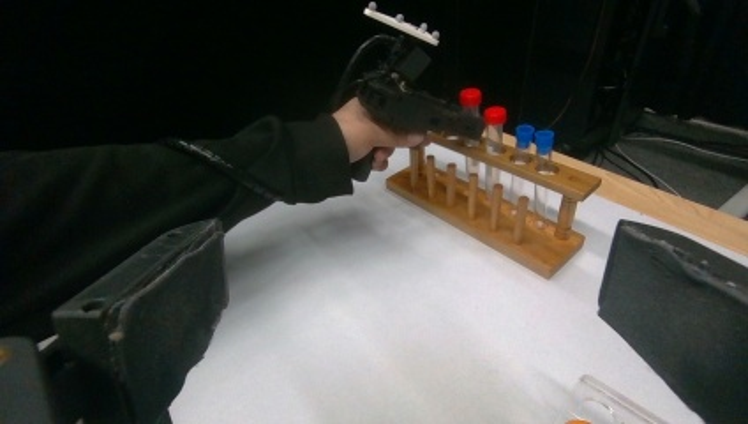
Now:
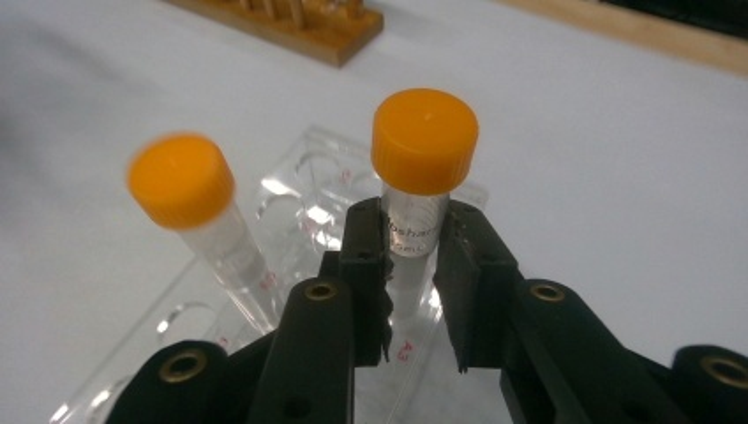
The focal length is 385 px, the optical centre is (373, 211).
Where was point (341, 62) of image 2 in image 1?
[550, 275]
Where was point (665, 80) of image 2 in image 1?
out of view
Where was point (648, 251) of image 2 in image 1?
out of view
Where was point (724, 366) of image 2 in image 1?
on the gripper
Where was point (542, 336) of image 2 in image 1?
on the gripper
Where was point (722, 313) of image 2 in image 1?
out of view
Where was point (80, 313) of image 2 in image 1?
out of view
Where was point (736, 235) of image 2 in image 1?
out of view
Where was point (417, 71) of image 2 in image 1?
hidden
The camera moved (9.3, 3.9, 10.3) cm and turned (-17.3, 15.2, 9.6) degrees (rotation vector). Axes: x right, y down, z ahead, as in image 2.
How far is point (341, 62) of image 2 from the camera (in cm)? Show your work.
In image 1: (550, 275)
Lens distortion: small
Without the rotation = (550, 275) rotated by (17.3, -15.2, -9.6) degrees = (436, 137)
Shift in x = 436 - 341 = 95 px
Pixels from centre = 436 - 373 = 63 px
Depth = (focal length · move right - pixels from centre · move ahead) / shift = (385 · 9.3 - 63 · 10.3) / 95 = (3580.5 - 648.9) / 95 = 2931.6 / 95 = 30.9 cm
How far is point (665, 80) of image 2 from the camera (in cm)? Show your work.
In image 1: out of view, so can't triangulate
Estimated depth ≈ 29.0 cm
